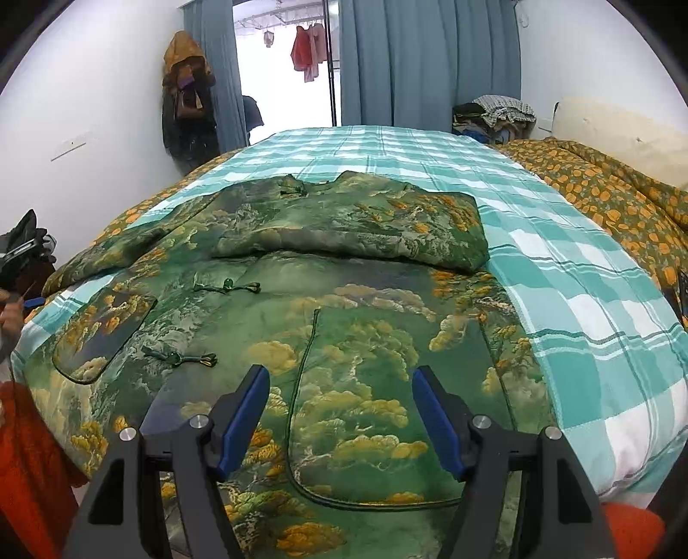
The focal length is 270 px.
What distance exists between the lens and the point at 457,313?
0.710 feet

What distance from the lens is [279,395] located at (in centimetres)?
16.1

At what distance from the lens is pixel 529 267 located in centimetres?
30.4

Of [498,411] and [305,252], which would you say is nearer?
[498,411]

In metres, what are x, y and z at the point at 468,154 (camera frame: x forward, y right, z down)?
(0.915, 0.543, -0.610)

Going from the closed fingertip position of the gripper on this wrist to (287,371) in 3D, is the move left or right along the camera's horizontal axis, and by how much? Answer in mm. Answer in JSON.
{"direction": "left", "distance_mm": 38}

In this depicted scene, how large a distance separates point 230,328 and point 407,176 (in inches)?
23.85

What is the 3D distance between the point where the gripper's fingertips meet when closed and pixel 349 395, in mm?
40

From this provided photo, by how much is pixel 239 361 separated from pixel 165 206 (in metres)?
0.666

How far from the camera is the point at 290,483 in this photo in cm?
11.9

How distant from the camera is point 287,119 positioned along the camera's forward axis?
2552mm

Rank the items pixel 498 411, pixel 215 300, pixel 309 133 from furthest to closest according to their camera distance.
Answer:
pixel 309 133 > pixel 215 300 > pixel 498 411

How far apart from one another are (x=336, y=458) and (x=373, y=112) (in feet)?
8.502

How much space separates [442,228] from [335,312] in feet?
0.604

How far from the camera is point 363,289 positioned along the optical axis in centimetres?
24.2

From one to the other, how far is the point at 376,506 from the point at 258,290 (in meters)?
0.208

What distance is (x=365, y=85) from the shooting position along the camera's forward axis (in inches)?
71.78

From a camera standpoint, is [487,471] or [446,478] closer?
[487,471]

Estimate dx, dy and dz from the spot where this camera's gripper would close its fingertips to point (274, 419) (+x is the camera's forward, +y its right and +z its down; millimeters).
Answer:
(19, -42, 39)

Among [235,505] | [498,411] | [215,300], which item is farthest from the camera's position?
[215,300]

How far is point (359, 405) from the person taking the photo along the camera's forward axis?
0.155 meters

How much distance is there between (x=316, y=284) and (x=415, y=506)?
200 millimetres

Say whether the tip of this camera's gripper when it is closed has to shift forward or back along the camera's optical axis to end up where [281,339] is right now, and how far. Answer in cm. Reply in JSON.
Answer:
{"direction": "forward", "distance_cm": 6.7}

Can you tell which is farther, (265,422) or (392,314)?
(392,314)

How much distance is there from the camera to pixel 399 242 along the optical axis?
0.939ft

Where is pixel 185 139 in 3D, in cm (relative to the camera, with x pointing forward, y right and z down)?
(184.2, -144.5, -146.9)

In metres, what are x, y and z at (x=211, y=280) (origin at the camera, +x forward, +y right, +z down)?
(0.277, -0.147, -0.020)
